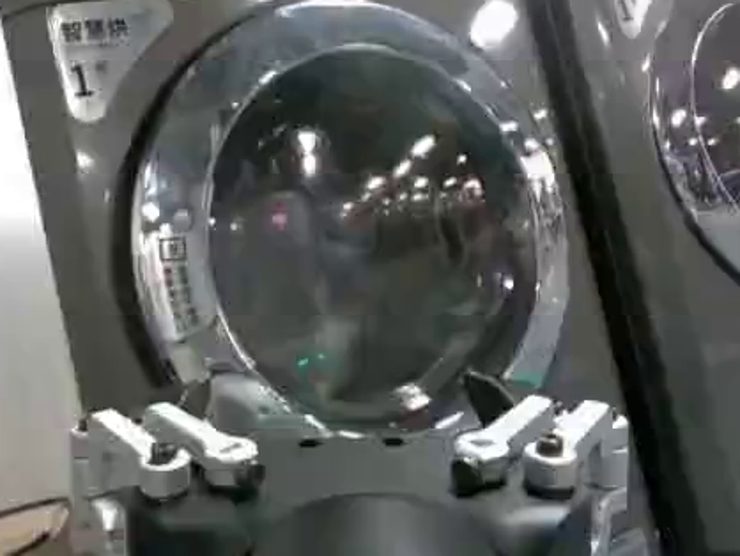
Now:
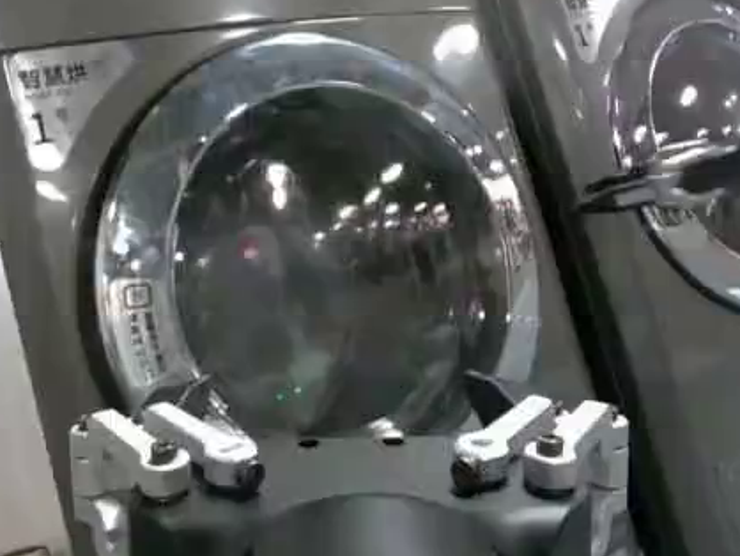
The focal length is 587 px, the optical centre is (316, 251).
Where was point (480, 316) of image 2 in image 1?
[507, 291]
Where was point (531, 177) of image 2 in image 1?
[567, 157]
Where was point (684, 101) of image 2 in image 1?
[727, 84]
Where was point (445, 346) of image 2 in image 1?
[470, 319]
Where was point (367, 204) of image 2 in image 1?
[396, 176]
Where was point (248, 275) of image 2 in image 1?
[277, 241]
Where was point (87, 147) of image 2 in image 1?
[125, 104]
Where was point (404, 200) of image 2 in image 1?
[435, 173]
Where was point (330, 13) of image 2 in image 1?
out of view
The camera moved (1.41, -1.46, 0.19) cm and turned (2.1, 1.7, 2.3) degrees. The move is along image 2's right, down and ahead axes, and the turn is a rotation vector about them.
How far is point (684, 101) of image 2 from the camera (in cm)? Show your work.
Match in image 1: (727, 84)
Lens distortion: small
Corrected for the turn = (727, 84) rotated by (-2.1, -1.7, -2.3) degrees = (691, 95)
Parallax in x = 691 − 684 = 7 px, too small to triangulate
Depth by eye ≈ 97.1 cm
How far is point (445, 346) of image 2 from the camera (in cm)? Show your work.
Match in image 1: (470, 319)
Lens distortion: small
Corrected for the turn = (470, 319) rotated by (-2.1, -1.7, -2.3) degrees = (455, 334)
Parallax in y = 334 − 346 = -12 px
Pixels from centre = 334 − 251 = 83 px
Depth = (focal length × move down − pixels from centre × move ahead) ÷ parallax = (587 × (-1.46) − 83 × 0.19) ÷ (-12) = (-857.02 − 15.77) ÷ (-12) = -872.79 ÷ (-12) = 72.7 cm
